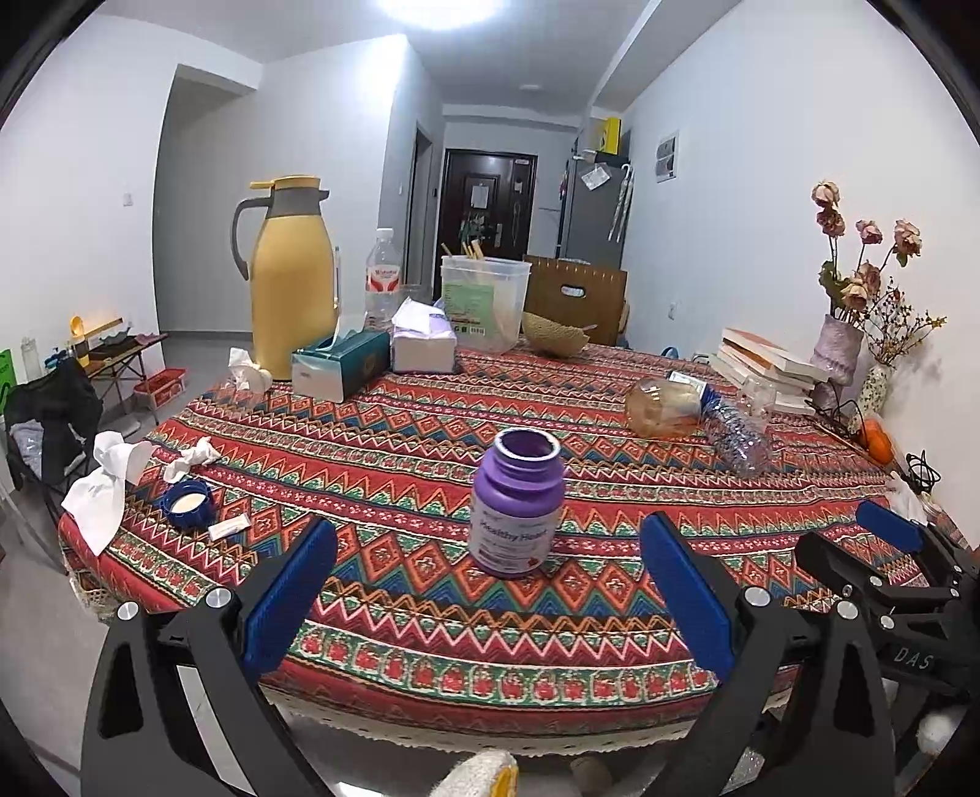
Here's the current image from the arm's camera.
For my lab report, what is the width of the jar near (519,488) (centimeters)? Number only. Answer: 5.7
